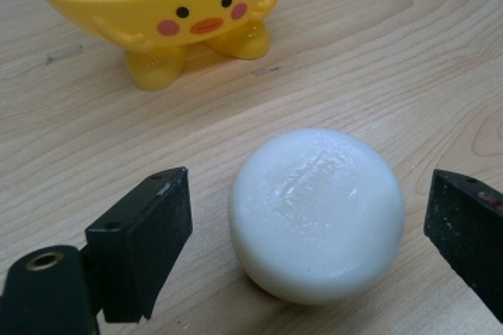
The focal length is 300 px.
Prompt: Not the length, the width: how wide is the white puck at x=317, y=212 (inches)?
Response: About 2.4 in.

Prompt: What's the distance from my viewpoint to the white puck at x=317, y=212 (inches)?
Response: About 4.1 in.

